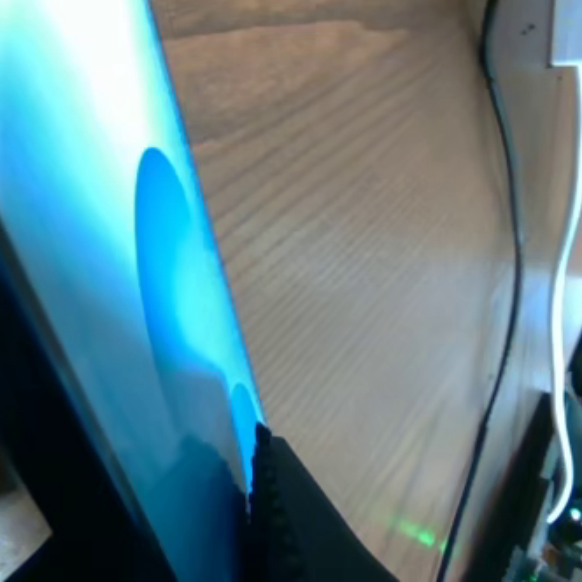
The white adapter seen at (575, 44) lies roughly 13.7 inches from the fingertips.
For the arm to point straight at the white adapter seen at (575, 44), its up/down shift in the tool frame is 1.8 inches up.
